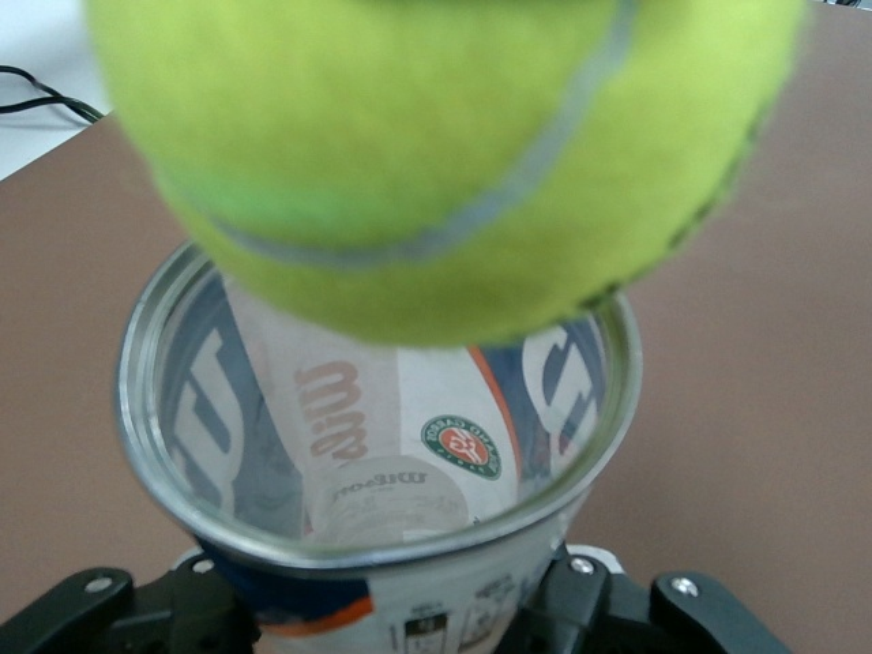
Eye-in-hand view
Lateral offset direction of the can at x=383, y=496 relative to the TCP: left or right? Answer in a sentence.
For alignment with the can, the direction of travel is left.

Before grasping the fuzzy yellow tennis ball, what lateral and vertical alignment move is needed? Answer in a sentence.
The planar move that aligns the end effector with the fuzzy yellow tennis ball is 0.7 centimeters to the right and 9.2 centimeters up.

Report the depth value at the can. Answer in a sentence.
The can appears at a camera distance of 19.7 centimeters.

